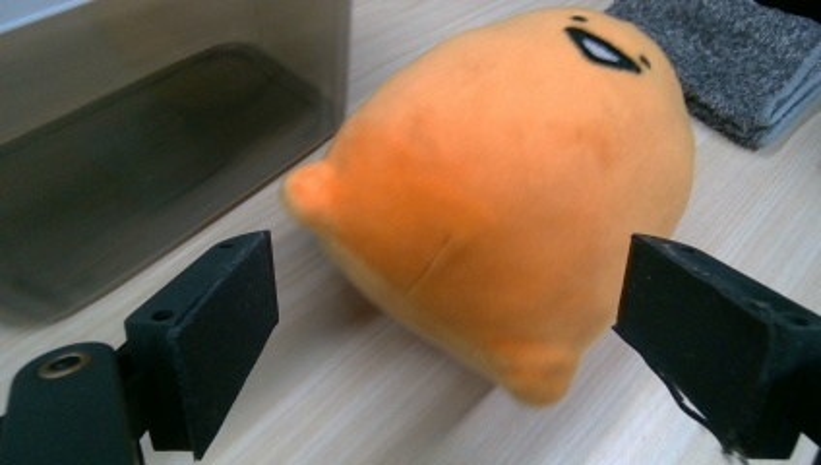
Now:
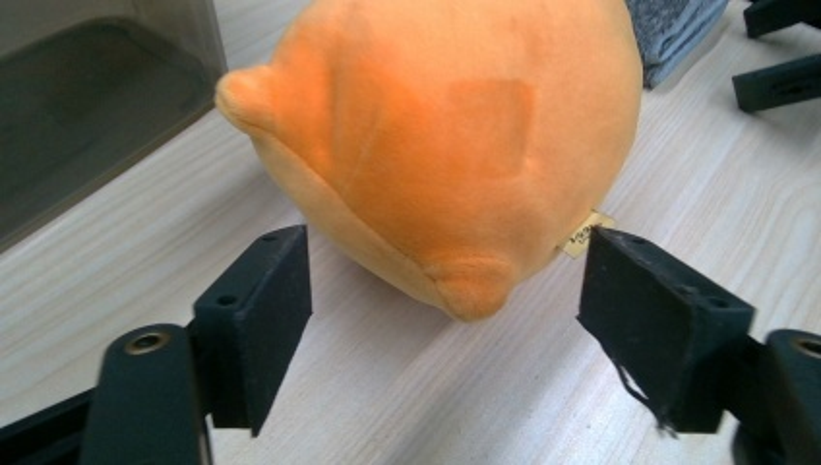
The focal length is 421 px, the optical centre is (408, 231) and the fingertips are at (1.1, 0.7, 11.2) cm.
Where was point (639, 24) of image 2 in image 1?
[747, 82]
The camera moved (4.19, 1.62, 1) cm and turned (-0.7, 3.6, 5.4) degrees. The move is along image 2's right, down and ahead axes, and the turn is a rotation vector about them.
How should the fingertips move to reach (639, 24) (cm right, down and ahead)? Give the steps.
Same point in image 1: (747, 82)
Lens distortion: small
With the camera's turn undone = (747, 82) rotated by (0.7, -3.6, -5.4) degrees = (692, 54)
Disparity in x = 692 − 639 = 53 px
Pixels from centre = 692 − 408 = 284 px
Depth = (focal length × move right − pixels from centre × move ahead) ÷ disparity = (421 × 4.19 − 284 × 1) ÷ 53 = (1763.99 − 284) ÷ 53 = 1479.99 ÷ 53 = 27.9 cm
Right of the camera ≈ 15.5 cm
Down from the camera ≈ -13.9 cm
Offset = (right, down, depth) − fingertips = (15.5, -13.9, 27.9) − (1.1, 0.7, 11.2) = (14.4, -14.6, 16.7) cm
Between the fingers? no
